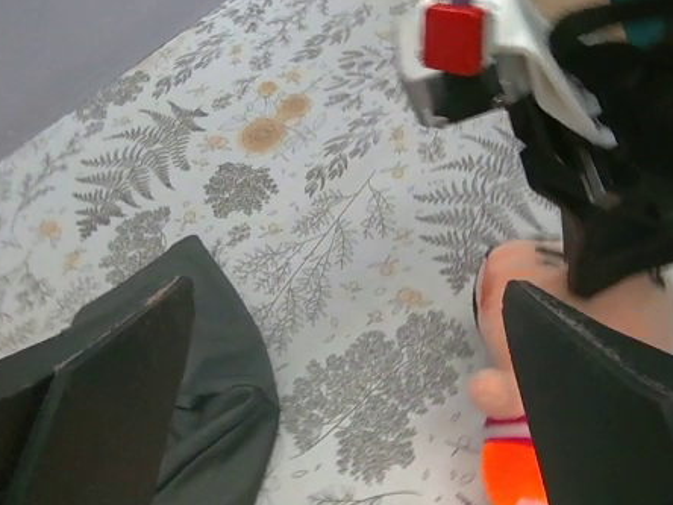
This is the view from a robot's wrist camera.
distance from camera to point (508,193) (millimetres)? Estimated at 447 millimetres.
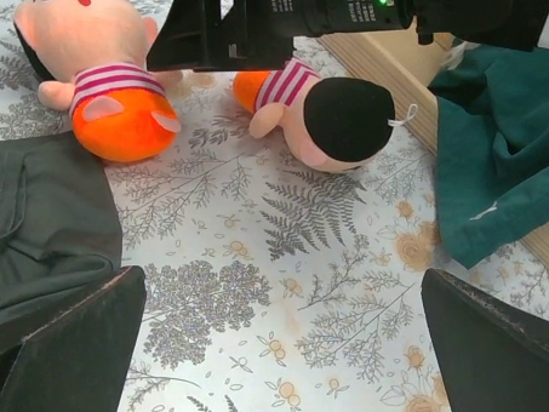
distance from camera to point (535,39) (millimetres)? Estimated at 273 millimetres.
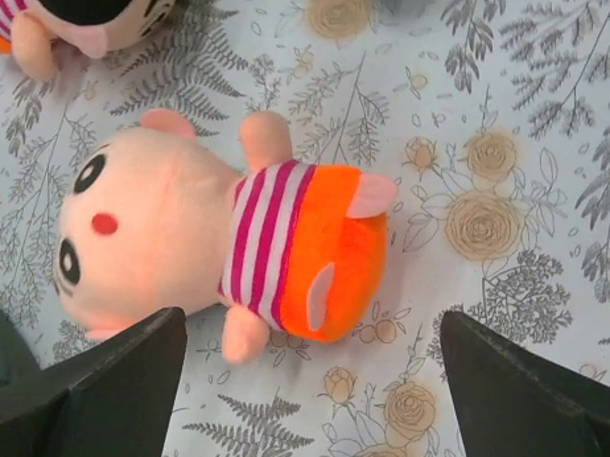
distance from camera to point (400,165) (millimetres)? Estimated at 305 millimetres.
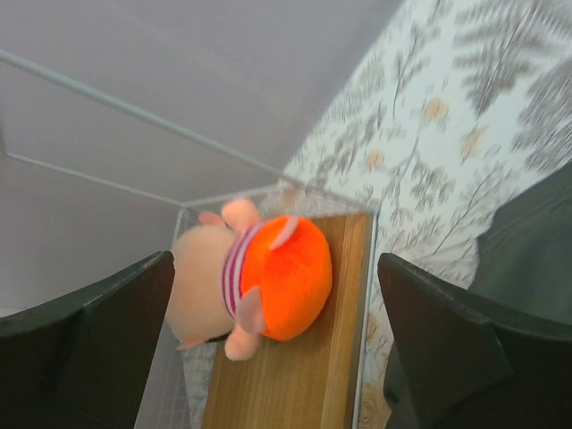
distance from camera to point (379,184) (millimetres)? Estimated at 278 millimetres.
